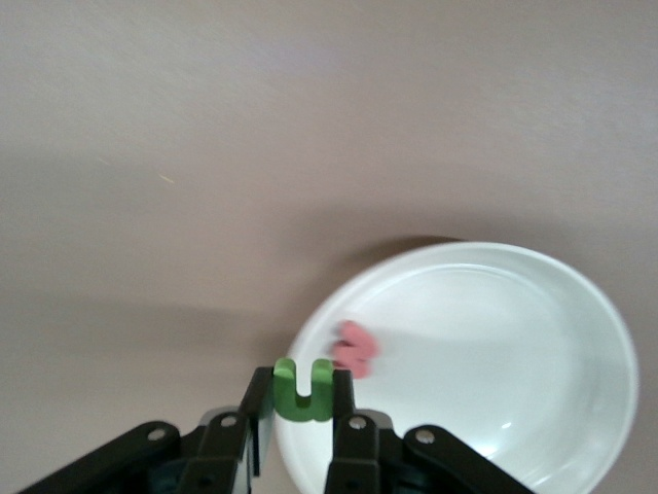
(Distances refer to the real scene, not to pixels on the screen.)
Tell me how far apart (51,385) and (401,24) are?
28.3 cm

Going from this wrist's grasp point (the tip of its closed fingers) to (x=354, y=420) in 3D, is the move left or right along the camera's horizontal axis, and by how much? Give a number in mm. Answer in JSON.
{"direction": "right", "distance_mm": 18}

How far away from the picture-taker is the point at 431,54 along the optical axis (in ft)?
0.653

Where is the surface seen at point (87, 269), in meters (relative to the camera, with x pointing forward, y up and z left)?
(0.220, -0.011, 0.136)

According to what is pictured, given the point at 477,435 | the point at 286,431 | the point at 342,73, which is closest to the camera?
the point at 342,73

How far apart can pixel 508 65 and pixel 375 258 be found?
0.396 ft

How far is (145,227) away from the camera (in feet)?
0.707

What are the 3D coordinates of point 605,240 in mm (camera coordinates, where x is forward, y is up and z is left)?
(224, 5, -155)

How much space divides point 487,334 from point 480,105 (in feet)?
0.419

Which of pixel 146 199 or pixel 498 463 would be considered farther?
pixel 498 463

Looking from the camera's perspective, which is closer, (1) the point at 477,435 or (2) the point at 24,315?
(2) the point at 24,315

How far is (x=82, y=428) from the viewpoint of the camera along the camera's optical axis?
24.4cm

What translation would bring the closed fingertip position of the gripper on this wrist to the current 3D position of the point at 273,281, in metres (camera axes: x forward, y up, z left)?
(0.061, 0.041, 0.022)

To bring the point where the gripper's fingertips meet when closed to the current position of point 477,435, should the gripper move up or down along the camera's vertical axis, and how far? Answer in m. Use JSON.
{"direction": "down", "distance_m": 0.058}

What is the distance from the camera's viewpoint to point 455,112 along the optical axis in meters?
0.206

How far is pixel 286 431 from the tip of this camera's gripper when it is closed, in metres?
0.075

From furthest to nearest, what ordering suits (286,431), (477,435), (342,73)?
(477,435) → (286,431) → (342,73)

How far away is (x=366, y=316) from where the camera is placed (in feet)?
0.734

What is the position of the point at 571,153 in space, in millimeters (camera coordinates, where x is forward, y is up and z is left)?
(212, 51, -129)

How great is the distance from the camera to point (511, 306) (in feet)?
0.738

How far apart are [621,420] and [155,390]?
0.892 feet

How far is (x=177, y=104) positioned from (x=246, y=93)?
0.036 m

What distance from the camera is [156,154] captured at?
207mm

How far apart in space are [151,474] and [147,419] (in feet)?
0.538

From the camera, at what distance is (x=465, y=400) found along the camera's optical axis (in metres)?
0.242

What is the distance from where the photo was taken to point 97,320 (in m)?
0.227

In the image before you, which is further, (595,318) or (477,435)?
(477,435)
